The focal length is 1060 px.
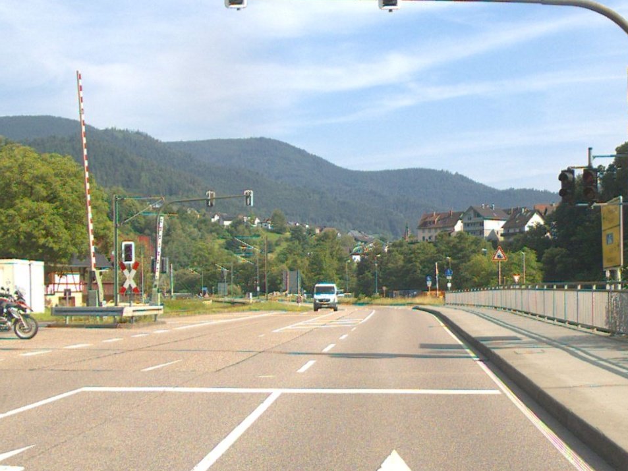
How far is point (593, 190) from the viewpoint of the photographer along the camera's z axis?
19.9m

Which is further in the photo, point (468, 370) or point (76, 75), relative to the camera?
point (76, 75)

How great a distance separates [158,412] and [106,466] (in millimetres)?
3909

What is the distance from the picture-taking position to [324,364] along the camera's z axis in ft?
67.2

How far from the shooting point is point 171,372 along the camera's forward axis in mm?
18693

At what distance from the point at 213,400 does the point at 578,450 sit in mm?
5896

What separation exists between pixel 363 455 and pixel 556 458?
5.77ft

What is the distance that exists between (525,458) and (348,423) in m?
2.93

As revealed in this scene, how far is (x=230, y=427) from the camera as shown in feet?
37.8

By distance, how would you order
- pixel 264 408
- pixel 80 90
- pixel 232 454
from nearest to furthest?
pixel 232 454 < pixel 264 408 < pixel 80 90

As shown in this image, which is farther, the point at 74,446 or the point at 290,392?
the point at 290,392

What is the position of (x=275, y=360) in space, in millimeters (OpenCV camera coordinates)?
(-788, 2437, 21744)

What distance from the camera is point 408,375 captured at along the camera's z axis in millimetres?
17750

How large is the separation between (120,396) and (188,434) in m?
3.89

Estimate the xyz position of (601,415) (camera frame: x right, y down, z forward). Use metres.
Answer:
(2.99, 1.79, 10.85)

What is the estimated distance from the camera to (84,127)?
40315mm

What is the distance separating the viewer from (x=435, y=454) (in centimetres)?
962

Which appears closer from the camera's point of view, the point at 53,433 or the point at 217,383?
the point at 53,433

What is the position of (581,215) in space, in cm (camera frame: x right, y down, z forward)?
(522, -38, 2048)

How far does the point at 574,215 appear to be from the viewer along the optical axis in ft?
67.4

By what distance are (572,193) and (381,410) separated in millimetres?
8759

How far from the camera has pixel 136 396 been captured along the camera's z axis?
14.8 metres

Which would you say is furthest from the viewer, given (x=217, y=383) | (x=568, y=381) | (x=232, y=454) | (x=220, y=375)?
(x=220, y=375)
